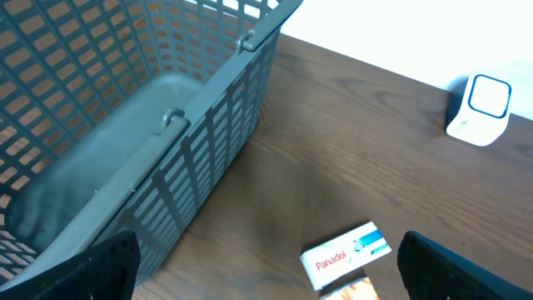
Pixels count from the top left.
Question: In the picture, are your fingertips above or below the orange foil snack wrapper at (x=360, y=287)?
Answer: above

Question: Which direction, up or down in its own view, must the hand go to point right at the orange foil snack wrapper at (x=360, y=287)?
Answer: down

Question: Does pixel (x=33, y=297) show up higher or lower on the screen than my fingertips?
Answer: lower

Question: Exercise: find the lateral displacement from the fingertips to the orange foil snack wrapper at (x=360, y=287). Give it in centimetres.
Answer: right by 12.6 centimetres

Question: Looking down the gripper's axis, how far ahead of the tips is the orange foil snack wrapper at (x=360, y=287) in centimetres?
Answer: 17.8 centimetres

